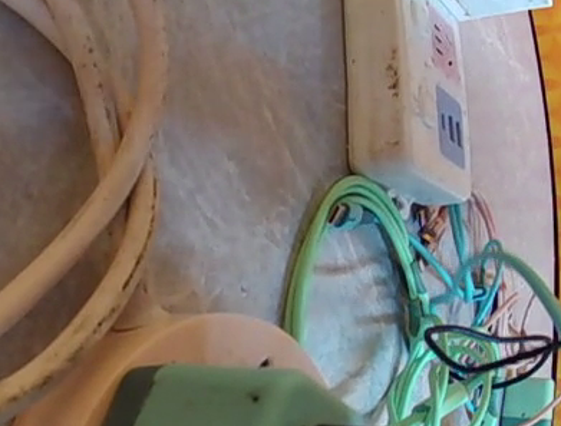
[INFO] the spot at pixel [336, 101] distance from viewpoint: 25 centimetres
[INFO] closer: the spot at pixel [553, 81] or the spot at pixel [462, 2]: the spot at pixel [462, 2]
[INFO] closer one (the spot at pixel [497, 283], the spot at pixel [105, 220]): the spot at pixel [105, 220]
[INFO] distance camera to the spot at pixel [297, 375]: 9 centimetres
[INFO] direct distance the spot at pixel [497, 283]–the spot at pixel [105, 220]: 31 centimetres
